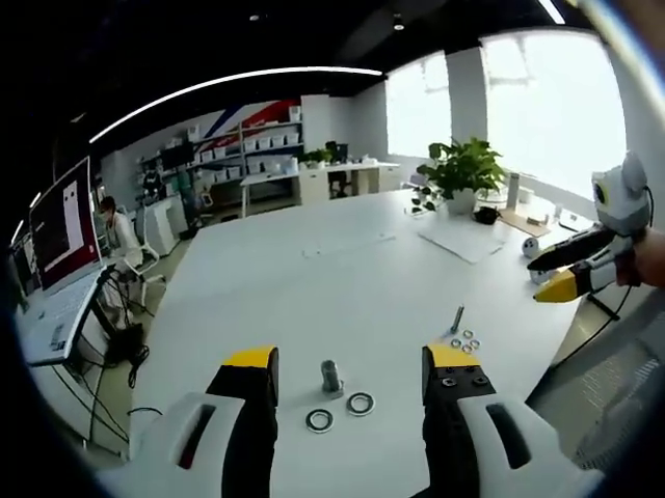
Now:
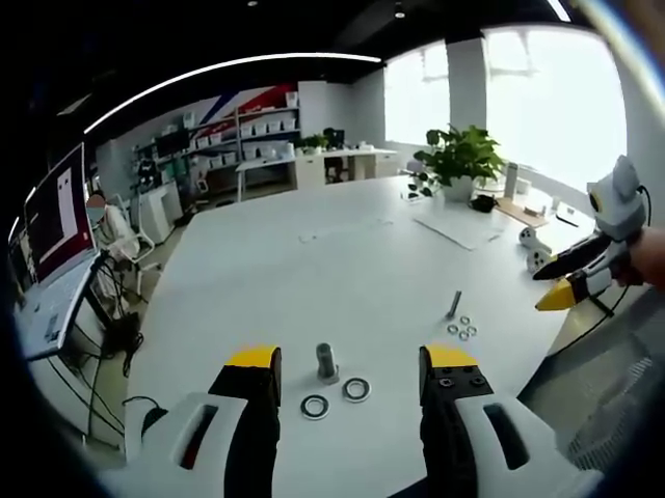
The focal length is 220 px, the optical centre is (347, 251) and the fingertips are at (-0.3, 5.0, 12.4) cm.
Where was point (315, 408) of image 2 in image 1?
[320, 421]
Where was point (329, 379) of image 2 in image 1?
[334, 394]
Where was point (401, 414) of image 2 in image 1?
[404, 426]
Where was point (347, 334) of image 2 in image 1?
[351, 350]
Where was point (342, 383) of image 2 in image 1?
[346, 397]
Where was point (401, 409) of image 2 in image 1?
[404, 421]
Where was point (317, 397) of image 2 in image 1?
[322, 411]
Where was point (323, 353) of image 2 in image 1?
[328, 369]
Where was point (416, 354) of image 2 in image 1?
[419, 355]
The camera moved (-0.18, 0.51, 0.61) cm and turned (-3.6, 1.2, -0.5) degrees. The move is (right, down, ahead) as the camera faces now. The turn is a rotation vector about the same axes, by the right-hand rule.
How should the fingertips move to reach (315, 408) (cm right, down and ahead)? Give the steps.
In image 1: (320, 421)
Lens distortion: too large to triangulate
Depth ≈ 22.2 cm
Right of the camera ≈ -4.0 cm
Down from the camera ≈ 19.6 cm
Offset = (right, down, depth) − fingertips = (-4.0, 19.6, 22.2) − (-0.3, 5.0, 12.4) = (-3.7, 14.6, 9.8) cm
Between the fingers? no
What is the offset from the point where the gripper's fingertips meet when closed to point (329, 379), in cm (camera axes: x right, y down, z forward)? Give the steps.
In image 1: (334, 394)
Lens distortion: too large to triangulate
Depth ≈ 25.3 cm
Right of the camera ≈ -2.3 cm
Down from the camera ≈ 16.7 cm
Offset = (right, down, depth) − fingertips = (-2.3, 16.7, 25.3) − (-0.3, 5.0, 12.4) = (-2.0, 11.7, 12.9) cm
Between the fingers? no
